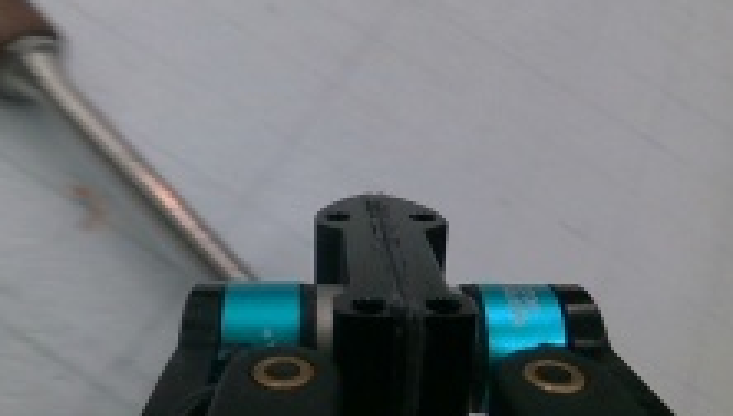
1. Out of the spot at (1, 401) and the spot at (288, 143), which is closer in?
the spot at (1, 401)
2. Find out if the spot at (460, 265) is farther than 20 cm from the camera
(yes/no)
no
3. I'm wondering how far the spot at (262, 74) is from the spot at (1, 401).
8.6 cm
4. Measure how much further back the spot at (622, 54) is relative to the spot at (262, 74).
4.4 cm
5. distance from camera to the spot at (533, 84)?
18.5 cm
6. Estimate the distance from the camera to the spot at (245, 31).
16.4 cm
